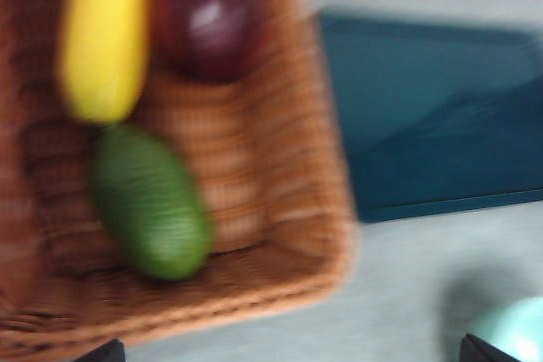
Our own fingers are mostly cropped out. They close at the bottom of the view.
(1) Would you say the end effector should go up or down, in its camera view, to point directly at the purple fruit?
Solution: Up
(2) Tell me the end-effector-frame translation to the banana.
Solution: Left: 0.10 m; up: 0.08 m; forward: 0.15 m
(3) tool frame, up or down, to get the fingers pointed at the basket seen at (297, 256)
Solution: Down
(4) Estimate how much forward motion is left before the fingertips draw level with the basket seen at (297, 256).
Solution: About 0.15 m
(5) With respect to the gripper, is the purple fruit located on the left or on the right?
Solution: Left
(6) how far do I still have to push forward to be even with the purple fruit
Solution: About 0.16 m
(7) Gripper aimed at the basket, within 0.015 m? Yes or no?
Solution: No
